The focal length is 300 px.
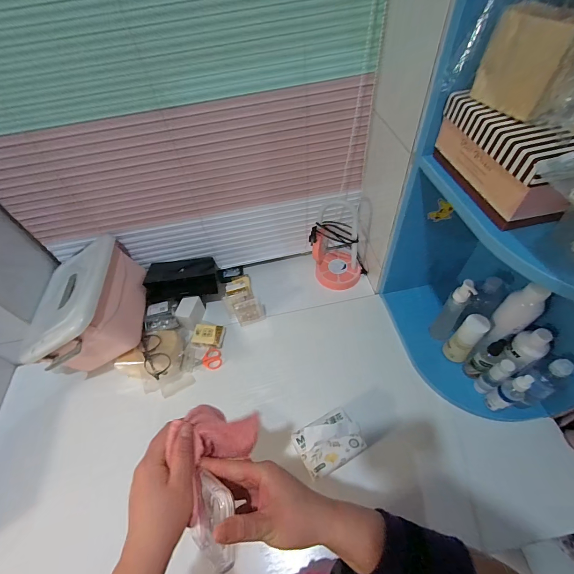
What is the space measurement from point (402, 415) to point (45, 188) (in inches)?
35.82

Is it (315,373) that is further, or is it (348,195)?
(348,195)

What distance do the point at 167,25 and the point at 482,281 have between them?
2.423 feet

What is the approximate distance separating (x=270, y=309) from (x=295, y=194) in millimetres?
328

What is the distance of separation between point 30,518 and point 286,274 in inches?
30.50

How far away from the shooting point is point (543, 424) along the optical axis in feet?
1.985

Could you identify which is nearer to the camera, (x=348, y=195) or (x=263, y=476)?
(x=263, y=476)

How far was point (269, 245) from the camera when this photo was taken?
0.897 meters

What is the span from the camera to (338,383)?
27.12 inches

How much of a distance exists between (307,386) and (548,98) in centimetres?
61.4

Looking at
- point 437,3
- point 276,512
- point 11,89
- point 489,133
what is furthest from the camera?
point 11,89

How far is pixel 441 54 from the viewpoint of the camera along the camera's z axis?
15.94 inches

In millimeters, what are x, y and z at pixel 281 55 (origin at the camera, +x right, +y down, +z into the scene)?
(-10, -421, 548)

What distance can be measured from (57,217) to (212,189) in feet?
1.197

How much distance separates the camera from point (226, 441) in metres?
0.348

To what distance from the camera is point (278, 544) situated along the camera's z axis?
29.0cm

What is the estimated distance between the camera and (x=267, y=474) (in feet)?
1.026

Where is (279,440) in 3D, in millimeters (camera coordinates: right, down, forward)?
(-16, 319, 627)

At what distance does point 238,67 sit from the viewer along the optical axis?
559 millimetres

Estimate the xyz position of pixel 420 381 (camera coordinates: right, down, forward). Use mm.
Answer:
(302, 214, 684)

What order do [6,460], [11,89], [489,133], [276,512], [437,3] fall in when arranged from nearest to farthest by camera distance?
[276,512] < [489,133] < [437,3] < [11,89] < [6,460]

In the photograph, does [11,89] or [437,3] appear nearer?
[437,3]

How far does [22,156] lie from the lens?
1.943 ft
